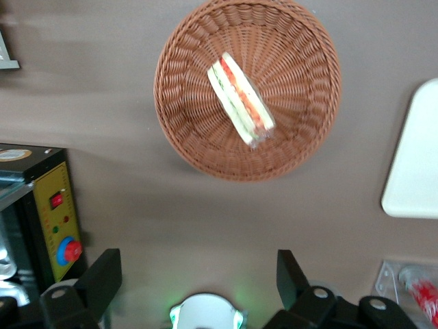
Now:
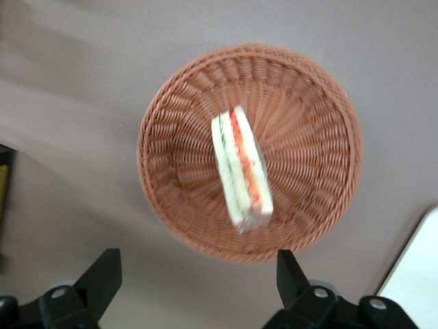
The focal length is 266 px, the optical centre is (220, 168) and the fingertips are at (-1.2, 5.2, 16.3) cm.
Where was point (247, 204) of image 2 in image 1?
[252, 126]
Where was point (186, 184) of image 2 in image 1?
[203, 133]
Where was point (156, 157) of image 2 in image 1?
[173, 117]
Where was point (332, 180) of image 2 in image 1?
[321, 90]
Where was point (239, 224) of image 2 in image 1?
[250, 142]
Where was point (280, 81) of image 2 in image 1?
[253, 19]
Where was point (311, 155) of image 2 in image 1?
[298, 75]
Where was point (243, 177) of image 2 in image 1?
[244, 107]
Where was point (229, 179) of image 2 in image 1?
[234, 112]
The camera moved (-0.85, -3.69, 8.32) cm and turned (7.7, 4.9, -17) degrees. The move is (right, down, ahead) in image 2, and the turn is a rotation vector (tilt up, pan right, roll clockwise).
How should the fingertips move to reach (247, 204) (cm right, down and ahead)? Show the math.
Same point in image 1: (252, 126)
Lens distortion: small
Without the rotation = (252, 126) rotated by (-7.7, -4.9, 17) degrees = (235, 169)
Parallax in y = 169 - 204 = -35 px
Pixels from centre = 169 - 168 = 1 px
Depth = (focal length × move down - pixels from centre × move ahead) / parallax = (266 × (-3.69) - 1 × 8.32) / (-35) = (-981.54 - 8.32) / (-35) = -989.86 / (-35) = 28.3 cm
Right of the camera = (x - centre x) × depth / focal length = (247 - 220) × 28.3 / 266 = 2.9 cm
Down from the camera = (y - centre y) × depth / focal length = (204 - 168) × 28.3 / 266 = 3.8 cm
Offset = (right, down, depth) - fingertips = (2.9, 3.8, 28.3) - (-1.2, 5.2, 16.3) = (4.1, -1.4, 12.0) cm
Would closing now pinch that exact spot? no
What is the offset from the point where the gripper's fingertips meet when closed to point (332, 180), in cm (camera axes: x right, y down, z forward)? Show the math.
Same point in image 1: (321, 90)
Lens distortion: small
Without the rotation = (321, 90) rotated by (-7.7, -4.9, 17) degrees = (306, 156)
Parallax in x = 306 - 332 = -26 px
Pixels from centre = 306 - 220 = 86 px
Depth = (focal length × move right - pixels from centre × move ahead) / parallax = (266 × (-0.85) - 86 × 8.32) / (-26) = (-226.1 - 715.52) / (-26) = -941.62 / (-26) = 36.2 cm
Right of the camera = (x - centre x) × depth / focal length = (332 - 220) × 36.2 / 266 = 15.2 cm
Down from the camera = (y - centre y) × depth / focal length = (180 - 168) × 36.2 / 266 = 1.6 cm
Offset = (right, down, depth) - fingertips = (15.2, 1.6, 36.2) - (-1.2, 5.2, 16.3) = (16.4, -3.6, 19.9) cm
Would closing now pinch that exact spot? no
